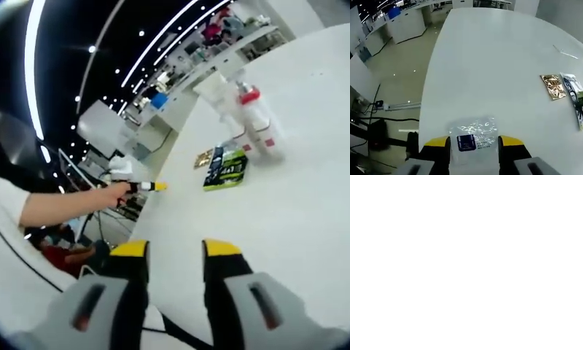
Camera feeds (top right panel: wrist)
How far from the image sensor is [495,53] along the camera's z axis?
0.673 ft

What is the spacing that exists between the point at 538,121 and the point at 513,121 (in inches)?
1.75

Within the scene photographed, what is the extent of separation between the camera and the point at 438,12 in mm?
3274

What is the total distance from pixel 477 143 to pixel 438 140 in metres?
0.049

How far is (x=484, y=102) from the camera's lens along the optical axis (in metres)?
0.142

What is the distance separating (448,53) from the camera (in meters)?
0.212

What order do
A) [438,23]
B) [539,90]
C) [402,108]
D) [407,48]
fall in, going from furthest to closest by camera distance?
[438,23], [407,48], [402,108], [539,90]

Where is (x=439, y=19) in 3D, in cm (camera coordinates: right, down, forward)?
(-89.1, -213.7, 249.5)

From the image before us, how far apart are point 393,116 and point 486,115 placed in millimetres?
1196

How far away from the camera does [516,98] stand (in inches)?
5.57

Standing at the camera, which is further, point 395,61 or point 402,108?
point 395,61

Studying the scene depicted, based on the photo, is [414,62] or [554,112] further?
[414,62]

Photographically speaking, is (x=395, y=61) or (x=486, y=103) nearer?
(x=486, y=103)

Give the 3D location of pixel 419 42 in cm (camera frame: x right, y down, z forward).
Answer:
(-98.3, -93.6, 171.1)

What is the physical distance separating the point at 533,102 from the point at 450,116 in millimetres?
135

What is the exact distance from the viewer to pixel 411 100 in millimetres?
973

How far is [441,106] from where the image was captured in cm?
14.3

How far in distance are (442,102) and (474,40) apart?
7.36 inches

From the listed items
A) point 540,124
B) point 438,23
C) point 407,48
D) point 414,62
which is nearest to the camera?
point 540,124

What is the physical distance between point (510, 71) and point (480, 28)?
212 mm

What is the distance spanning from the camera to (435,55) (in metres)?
0.213

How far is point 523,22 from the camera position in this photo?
0.372 meters

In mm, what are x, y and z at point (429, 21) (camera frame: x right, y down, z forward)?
(-1132, -1955, 2272)
